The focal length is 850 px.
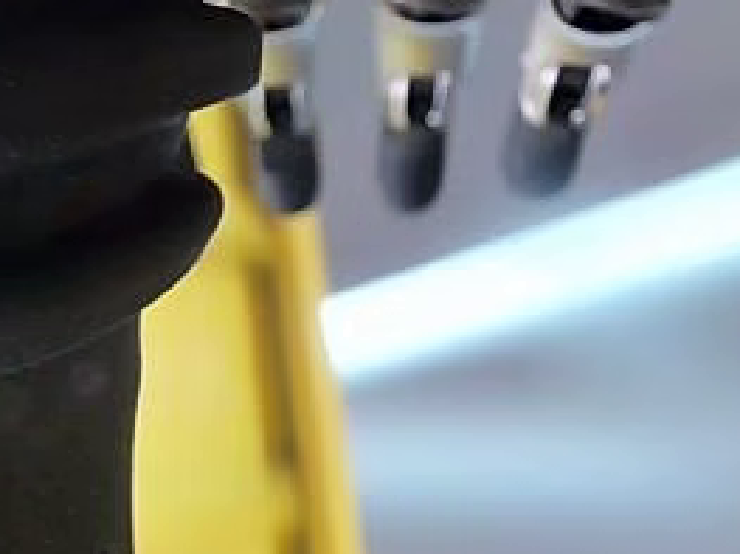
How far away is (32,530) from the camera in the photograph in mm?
67

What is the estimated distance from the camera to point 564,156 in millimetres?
183

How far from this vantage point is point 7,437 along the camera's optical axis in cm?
6.3

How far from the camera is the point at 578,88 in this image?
6.31 inches

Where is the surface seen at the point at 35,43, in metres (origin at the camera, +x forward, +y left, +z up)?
(0.053, 0.021, 0.015)

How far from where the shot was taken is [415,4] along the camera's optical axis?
14.4cm

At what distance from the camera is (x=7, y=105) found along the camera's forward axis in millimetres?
52

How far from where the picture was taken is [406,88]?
0.591 feet

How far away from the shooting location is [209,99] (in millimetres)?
67

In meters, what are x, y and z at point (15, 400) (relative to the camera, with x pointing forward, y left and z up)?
(0.063, 0.027, -0.009)

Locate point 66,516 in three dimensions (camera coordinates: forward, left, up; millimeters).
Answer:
(69, 25, -20)

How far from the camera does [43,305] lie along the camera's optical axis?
0.058 m

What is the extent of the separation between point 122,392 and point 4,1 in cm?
3.4
